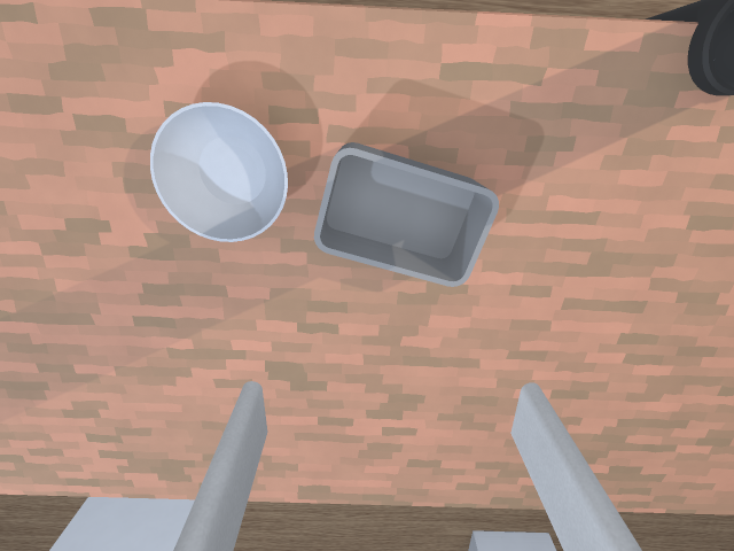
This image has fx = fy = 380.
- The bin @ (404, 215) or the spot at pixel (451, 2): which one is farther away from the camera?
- the spot at pixel (451, 2)
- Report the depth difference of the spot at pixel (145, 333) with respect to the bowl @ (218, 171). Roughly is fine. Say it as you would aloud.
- eighty-two millimetres
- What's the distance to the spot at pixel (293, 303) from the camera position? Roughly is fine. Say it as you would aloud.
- four hundred fifty-nine millimetres
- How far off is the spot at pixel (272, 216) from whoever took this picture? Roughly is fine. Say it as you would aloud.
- three hundred seventy-nine millimetres
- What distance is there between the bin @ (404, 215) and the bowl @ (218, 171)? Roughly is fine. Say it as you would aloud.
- two hundred one millimetres
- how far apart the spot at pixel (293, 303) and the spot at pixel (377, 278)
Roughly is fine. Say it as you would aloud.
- one hundred eight millimetres
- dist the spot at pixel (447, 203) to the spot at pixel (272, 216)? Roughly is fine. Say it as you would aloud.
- one hundred eighty-five millimetres
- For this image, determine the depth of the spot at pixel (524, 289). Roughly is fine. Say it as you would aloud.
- four hundred fifty-two millimetres
